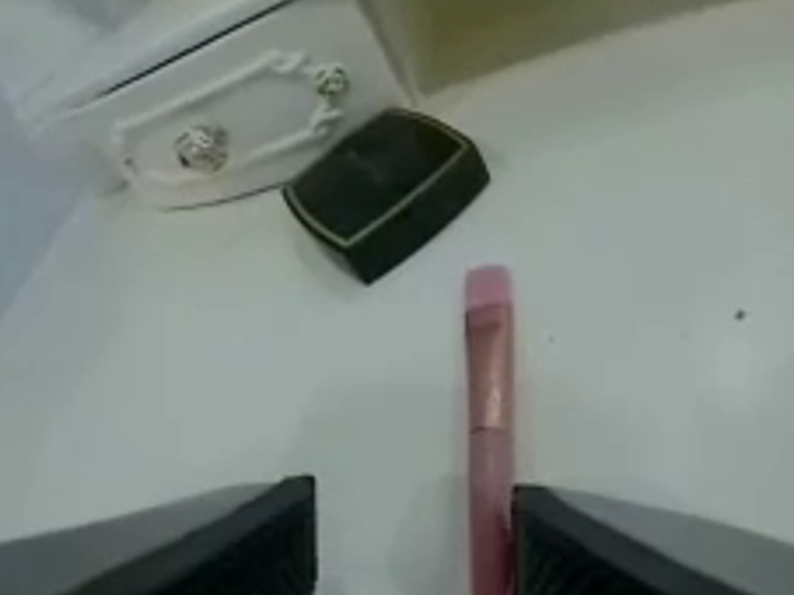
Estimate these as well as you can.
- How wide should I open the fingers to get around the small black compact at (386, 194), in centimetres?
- Approximately 6.5 centimetres
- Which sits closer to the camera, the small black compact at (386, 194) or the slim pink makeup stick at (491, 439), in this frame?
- The slim pink makeup stick
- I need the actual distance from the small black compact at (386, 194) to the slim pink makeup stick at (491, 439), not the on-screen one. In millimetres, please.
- Approximately 95 millimetres
